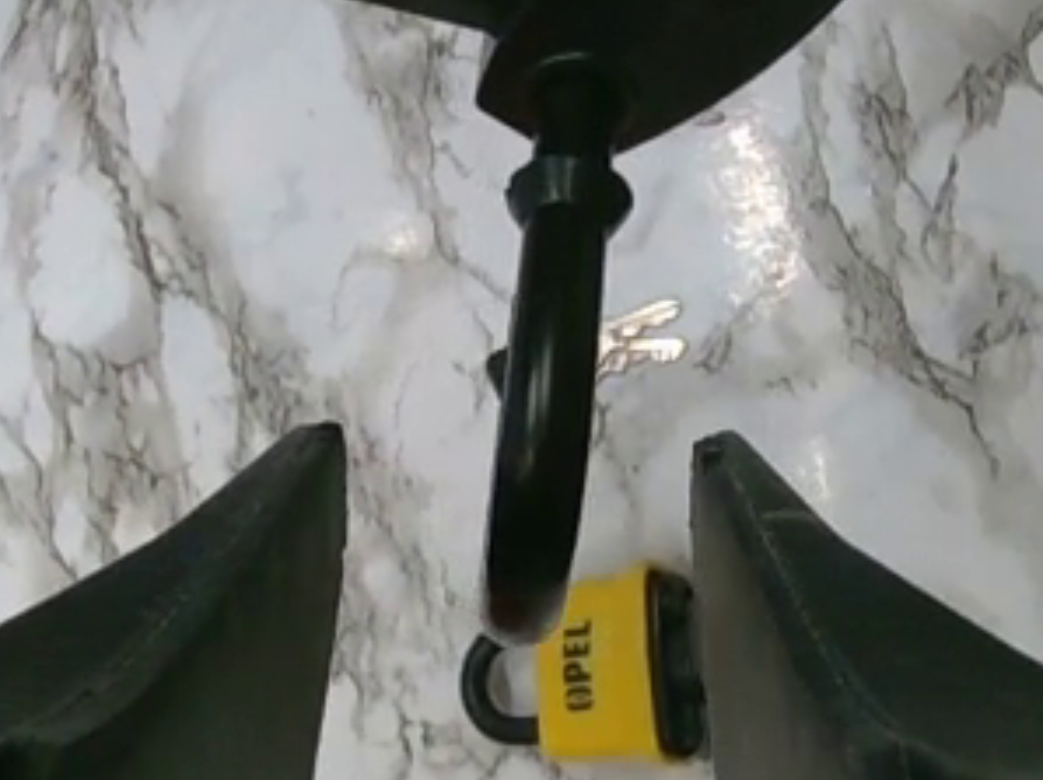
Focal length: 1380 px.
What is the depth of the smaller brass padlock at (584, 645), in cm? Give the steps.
Real size ≈ 4.1 cm
Edge pixels: (584, 585), (584, 757)
Size in the image = 757 - 585 = 172 px
Depth = focal length * real size / size in the image = 1380 * 4.1 / 172 = 32.9 cm
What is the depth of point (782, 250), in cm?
37.5
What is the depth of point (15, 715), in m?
0.076
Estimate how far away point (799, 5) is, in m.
0.134
